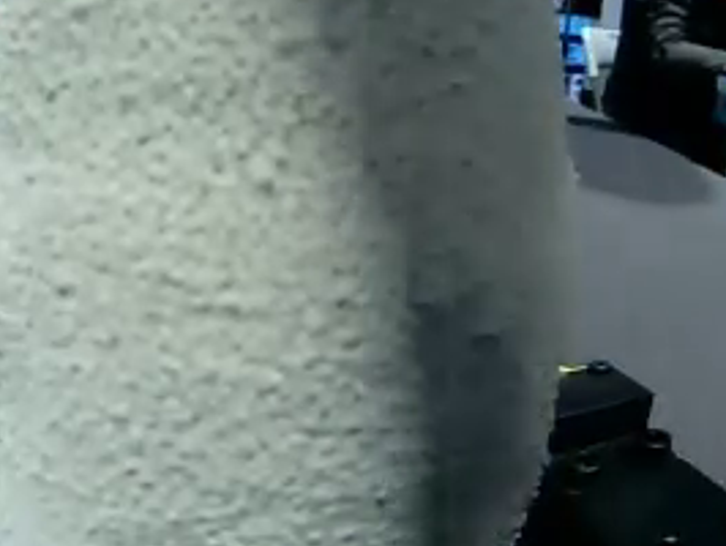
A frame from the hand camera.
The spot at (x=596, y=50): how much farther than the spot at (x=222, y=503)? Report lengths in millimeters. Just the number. 1500
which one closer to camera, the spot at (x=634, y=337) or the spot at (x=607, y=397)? spot at (x=607, y=397)
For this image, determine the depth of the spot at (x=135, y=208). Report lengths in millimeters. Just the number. 46
